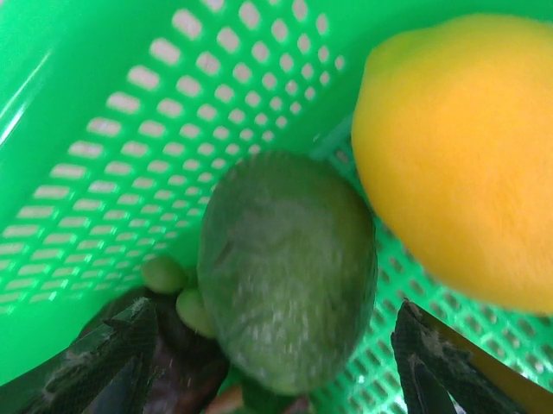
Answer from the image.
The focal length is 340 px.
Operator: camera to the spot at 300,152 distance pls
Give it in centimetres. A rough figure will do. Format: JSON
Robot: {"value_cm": 14}
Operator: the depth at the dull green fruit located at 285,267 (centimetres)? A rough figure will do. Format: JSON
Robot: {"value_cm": 9}
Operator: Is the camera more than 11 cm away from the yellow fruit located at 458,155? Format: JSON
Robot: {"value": false}
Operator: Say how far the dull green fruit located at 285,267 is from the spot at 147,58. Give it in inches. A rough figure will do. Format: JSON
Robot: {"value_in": 2}
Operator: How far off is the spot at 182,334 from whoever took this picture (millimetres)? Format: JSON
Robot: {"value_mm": 118}
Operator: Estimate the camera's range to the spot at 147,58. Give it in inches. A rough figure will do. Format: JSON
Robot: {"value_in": 3}
